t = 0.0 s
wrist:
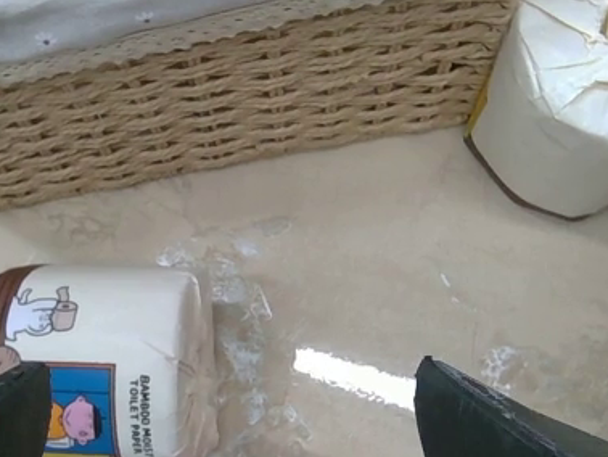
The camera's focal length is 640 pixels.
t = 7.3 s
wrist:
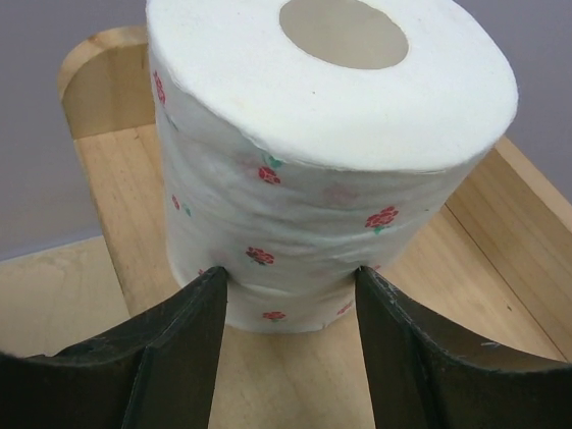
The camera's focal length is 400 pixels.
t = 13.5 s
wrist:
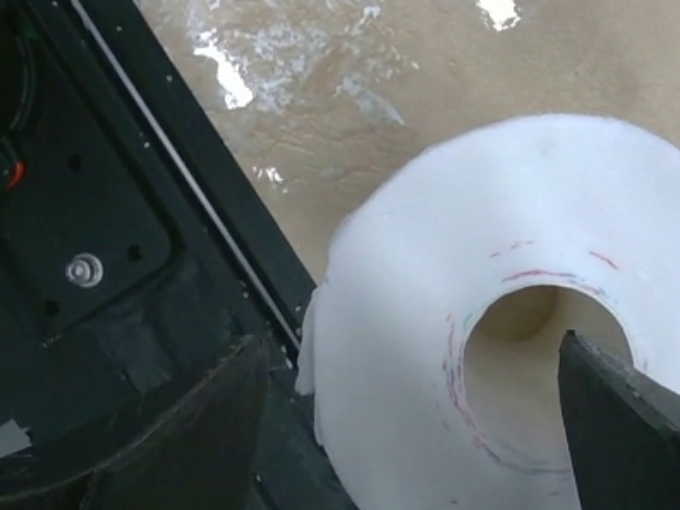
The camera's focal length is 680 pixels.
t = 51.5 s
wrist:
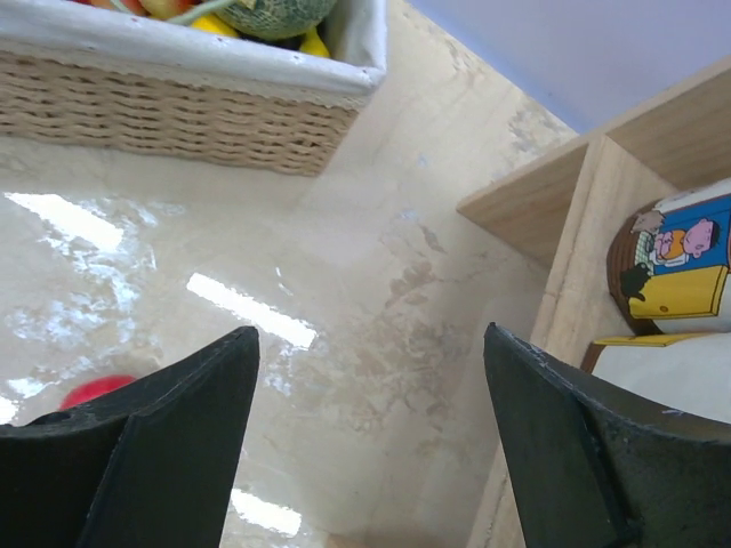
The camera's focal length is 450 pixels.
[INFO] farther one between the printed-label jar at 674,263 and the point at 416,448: the point at 416,448
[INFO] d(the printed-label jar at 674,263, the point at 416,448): 31 centimetres
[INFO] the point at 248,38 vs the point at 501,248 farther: the point at 501,248
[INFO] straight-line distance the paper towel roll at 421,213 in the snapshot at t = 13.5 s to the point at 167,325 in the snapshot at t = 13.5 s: 15 centimetres
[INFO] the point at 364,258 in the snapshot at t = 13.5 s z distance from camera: 15 centimetres
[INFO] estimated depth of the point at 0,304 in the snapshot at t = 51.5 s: 36 centimetres
